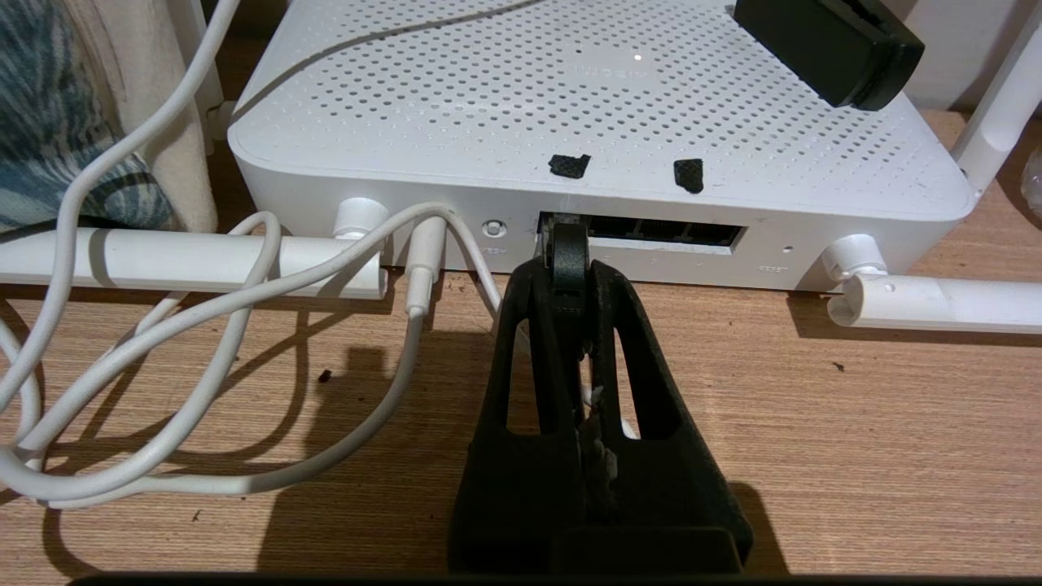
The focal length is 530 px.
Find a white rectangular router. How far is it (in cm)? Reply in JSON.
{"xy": [418, 115], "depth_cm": 14.0}
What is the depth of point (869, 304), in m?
0.13
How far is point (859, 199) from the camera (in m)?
0.14
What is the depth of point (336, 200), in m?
0.13
